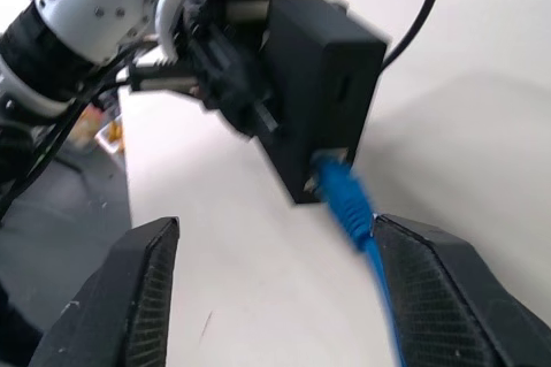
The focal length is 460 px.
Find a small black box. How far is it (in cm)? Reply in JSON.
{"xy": [323, 58], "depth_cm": 12.9}
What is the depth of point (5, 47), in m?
0.28
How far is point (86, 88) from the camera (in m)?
0.30
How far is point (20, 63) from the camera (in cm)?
28.2
